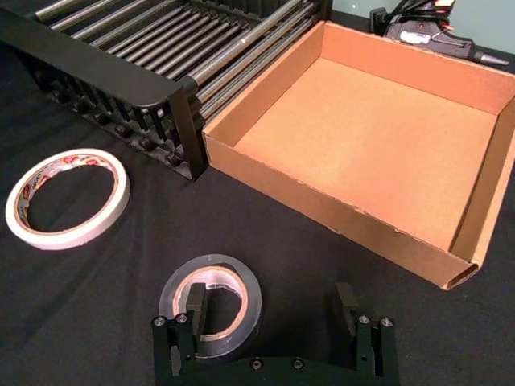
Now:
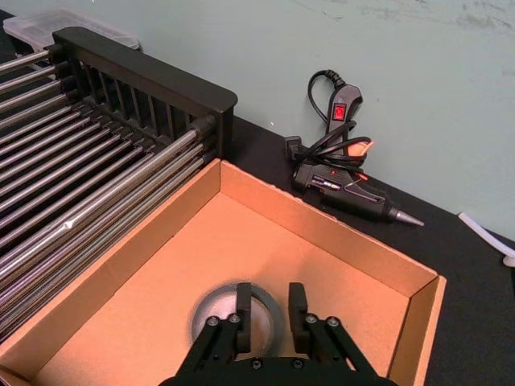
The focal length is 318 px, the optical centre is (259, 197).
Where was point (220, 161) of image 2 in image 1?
[325, 22]
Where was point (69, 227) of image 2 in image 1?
[242, 44]
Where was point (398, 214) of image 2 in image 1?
[483, 57]
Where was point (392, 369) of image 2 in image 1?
[488, 151]
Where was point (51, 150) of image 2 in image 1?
[178, 37]
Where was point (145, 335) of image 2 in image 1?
[288, 142]
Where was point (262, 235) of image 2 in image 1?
[363, 82]
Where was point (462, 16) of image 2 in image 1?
out of view
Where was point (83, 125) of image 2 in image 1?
[195, 20]
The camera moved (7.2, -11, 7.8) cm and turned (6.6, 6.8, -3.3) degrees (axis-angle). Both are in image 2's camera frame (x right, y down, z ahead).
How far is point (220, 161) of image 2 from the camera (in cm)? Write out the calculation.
In image 1: (325, 22)
Lens distortion: small
With the camera's turn undone = (325, 22) rotated by (-6.6, -6.8, 3.3) degrees = (292, 72)
Disparity in y = 72 - 161 = -89 px
Pixels from centre = 72 - 197 = -125 px
Depth = (focal length * move down - pixels from centre * move ahead) / disparity = (318 * (-11) - (-125) * 7.8) / (-89) = (-3498 - (-975)) / (-89) = -2523 / (-89) = 28.3 cm
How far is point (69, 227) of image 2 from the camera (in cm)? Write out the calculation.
In image 1: (242, 44)
Lens distortion: small
With the camera's turn undone = (242, 44) rotated by (-6.6, -6.8, 3.3) degrees = (213, 84)
Disparity in x = 213 - 69 = 144 px
Pixels from centre = 213 - 259 = -46 px
Depth = (focal length * move right - pixels from centre * move ahead) / disparity = (318 * 7.2 - (-46) * 7.8) / 144 = (2289.6 - (-358.8)) / 144 = 2648.4 / 144 = 18.4 cm
